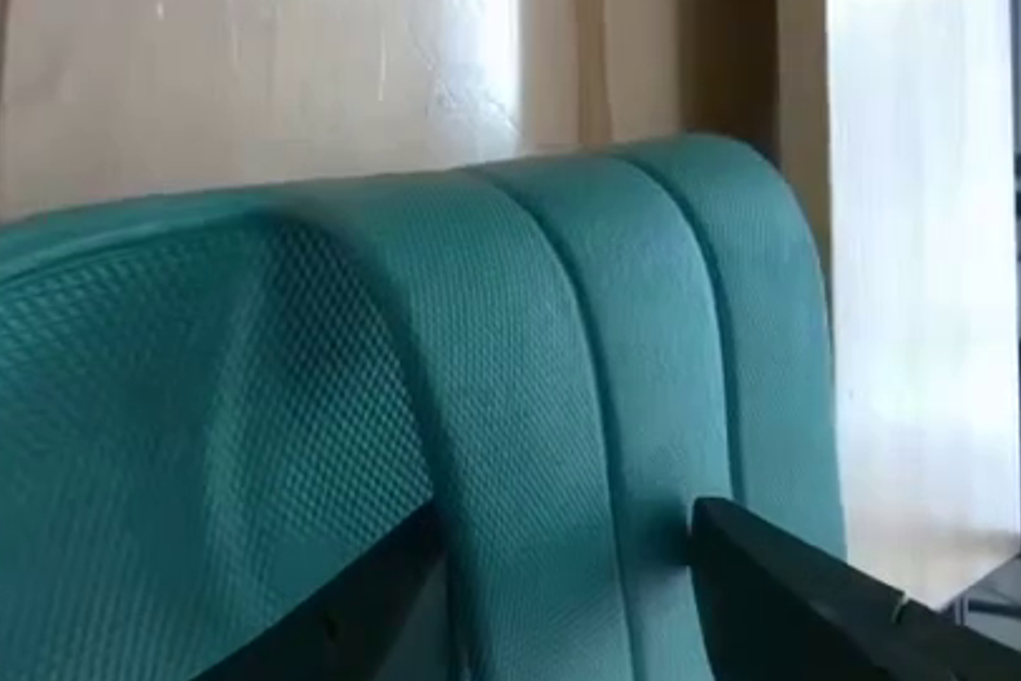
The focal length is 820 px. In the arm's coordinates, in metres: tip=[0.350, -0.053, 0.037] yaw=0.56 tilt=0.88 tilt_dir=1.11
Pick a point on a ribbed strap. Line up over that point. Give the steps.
Ribbed strap: at (577, 569)
Going straight down, the gripper lands at: (601, 526)
Offset right in the picture: about -0.009 m
Offset up in the picture: about -0.005 m
Picture right, in the arm's axes = (cos(yaw), sin(yaw)) = (cos(0.56), sin(0.56)) = (0.847, 0.531)
Picture up, in the arm's axes = (-sin(yaw), cos(yaw)) = (-0.531, 0.847)
Move = offset right * picture right + offset up * picture up = -0.009 * (0.847, 0.531) + (-0.005) * (-0.531, 0.847) = (-0.005, -0.009) m
Goal = tip + move = (0.350, -0.053) + (-0.005, -0.009) = (0.345, -0.062) m
Distance to move = sqrt((-0.005)^2 + (-0.009)^2) = 0.010 m
Lined up to begin with (within 0.02 m)? 0.010 < 0.02, so yes
